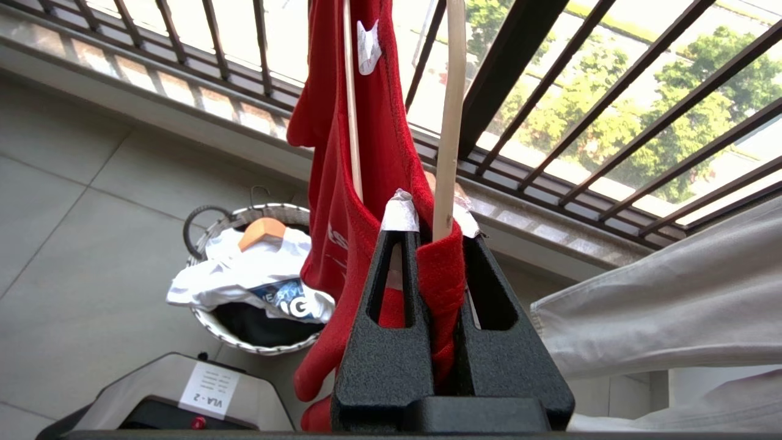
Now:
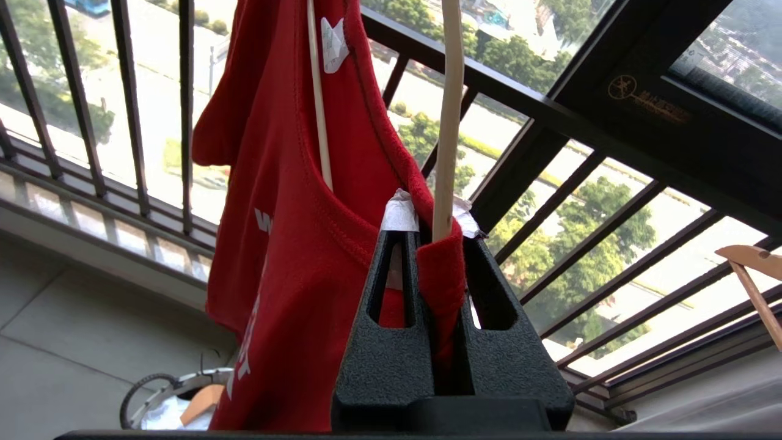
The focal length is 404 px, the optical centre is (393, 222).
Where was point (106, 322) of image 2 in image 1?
[173, 176]
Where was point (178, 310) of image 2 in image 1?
[233, 164]
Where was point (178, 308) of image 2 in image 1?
[233, 162]
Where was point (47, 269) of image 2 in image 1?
[117, 132]
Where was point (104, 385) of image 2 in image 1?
[181, 228]
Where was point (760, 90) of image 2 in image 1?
out of view
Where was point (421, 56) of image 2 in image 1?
out of view
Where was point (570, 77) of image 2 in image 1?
out of view
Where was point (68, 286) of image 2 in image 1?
[136, 146]
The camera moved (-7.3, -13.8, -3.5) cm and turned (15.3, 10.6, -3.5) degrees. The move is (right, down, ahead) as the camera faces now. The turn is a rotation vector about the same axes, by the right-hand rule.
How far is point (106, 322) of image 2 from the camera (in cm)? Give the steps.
In image 1: (173, 176)
Lens distortion: small
Corrected for the turn = (173, 176) rotated by (-15.3, -10.6, 3.5) degrees = (64, 268)
Disparity in y = 268 - 322 = -54 px
Pixels from centre = 268 - 222 = 46 px
Depth = (focal length × move down - pixels from centre × move ahead) / disparity = (404 × (-13.8) - 46 × (-3.5)) / (-54) = (-5575.2 - (-161)) / (-54) = -5414.2 / (-54) = 100.3 cm
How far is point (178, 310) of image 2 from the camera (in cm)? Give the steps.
In image 1: (233, 164)
Lens distortion: small
Corrected for the turn = (233, 164) rotated by (-15.3, -10.6, 3.5) degrees = (141, 259)
Disparity in y = 259 - 310 = -51 px
Pixels from centre = 259 - 222 = 37 px
Depth = (focal length × move down - pixels from centre × move ahead) / disparity = (404 × (-13.8) - 37 × (-3.5)) / (-51) = (-5575.2 - (-129.5)) / (-51) = -5445.7 / (-51) = 106.8 cm
